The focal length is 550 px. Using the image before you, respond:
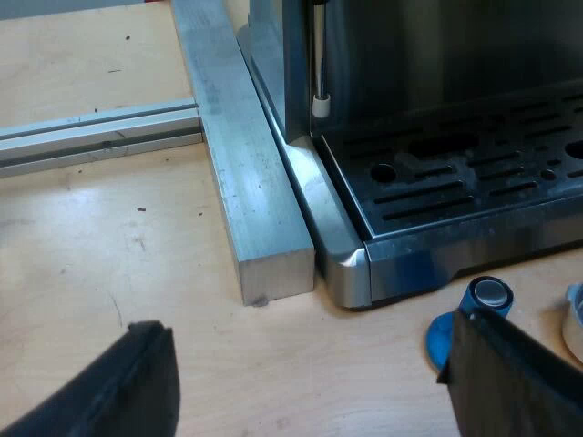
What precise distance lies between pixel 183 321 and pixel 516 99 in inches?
12.45

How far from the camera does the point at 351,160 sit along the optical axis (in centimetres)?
40.5

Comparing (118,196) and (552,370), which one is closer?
(552,370)

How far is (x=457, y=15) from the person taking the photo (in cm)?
39.0

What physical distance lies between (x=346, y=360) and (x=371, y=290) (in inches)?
1.89

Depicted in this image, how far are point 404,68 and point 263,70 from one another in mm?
126

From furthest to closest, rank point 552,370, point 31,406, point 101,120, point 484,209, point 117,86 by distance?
point 117,86
point 101,120
point 484,209
point 31,406
point 552,370

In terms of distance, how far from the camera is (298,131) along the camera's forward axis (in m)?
0.425

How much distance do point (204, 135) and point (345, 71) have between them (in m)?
0.133

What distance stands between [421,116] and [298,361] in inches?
8.58

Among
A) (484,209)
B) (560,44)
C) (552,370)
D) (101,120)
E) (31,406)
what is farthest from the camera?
(101,120)

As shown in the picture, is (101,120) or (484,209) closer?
(484,209)

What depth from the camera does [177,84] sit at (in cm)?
56.9

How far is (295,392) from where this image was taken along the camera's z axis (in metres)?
0.347

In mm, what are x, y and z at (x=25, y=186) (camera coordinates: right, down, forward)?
(-229, -39, 468)

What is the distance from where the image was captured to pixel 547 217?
0.375 meters

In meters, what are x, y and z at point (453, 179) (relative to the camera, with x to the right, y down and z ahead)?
(0.109, -0.037, 0.391)

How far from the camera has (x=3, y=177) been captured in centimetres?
47.4

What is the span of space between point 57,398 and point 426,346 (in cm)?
30.5

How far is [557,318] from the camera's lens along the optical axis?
1.259ft

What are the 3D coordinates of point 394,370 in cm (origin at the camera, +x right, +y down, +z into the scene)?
(6.2, 8.9, 35.7)

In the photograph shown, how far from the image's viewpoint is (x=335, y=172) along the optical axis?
1.309ft

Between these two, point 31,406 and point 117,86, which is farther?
point 117,86
